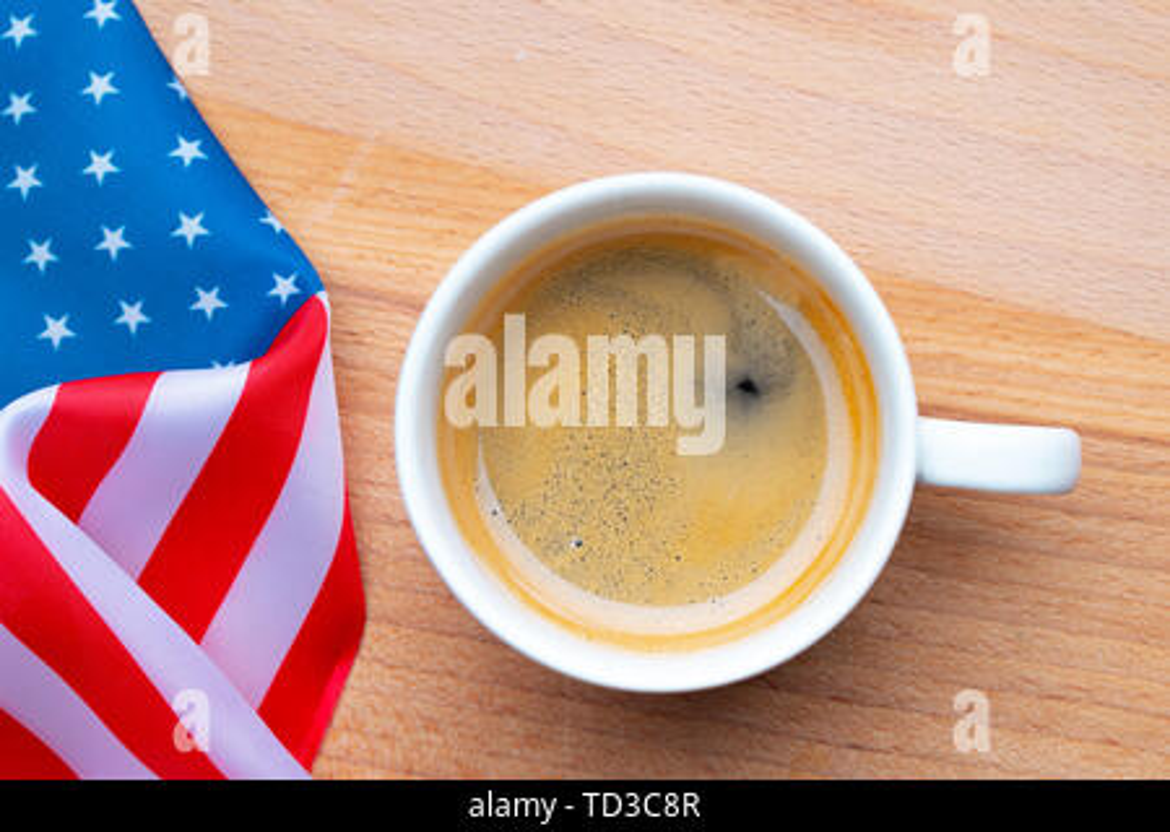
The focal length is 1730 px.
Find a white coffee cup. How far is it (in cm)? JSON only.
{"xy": [895, 414], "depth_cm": 28.3}
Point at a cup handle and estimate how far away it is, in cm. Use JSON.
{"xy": [997, 456], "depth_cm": 28.3}
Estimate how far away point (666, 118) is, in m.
0.31
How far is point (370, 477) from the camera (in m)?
0.31
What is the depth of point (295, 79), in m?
0.31
